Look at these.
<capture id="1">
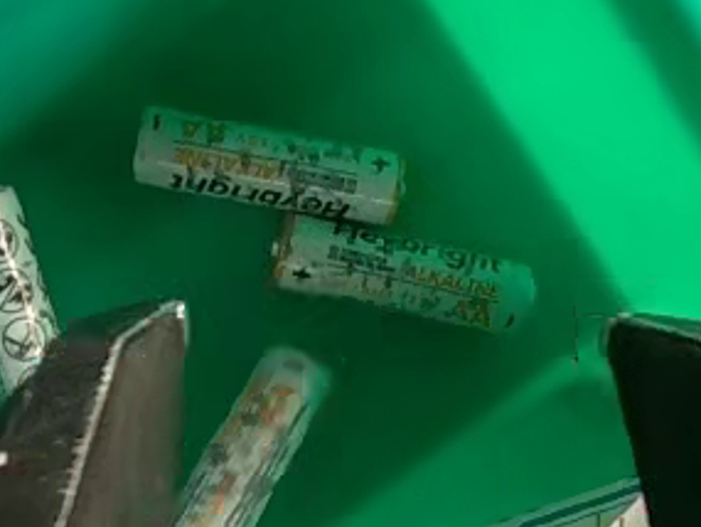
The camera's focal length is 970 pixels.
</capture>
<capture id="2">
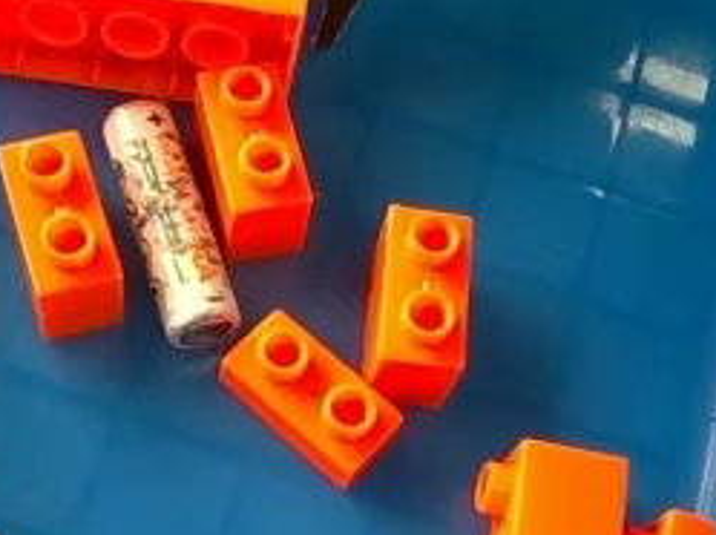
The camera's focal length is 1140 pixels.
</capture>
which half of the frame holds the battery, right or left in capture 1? left
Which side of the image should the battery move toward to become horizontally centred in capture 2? right
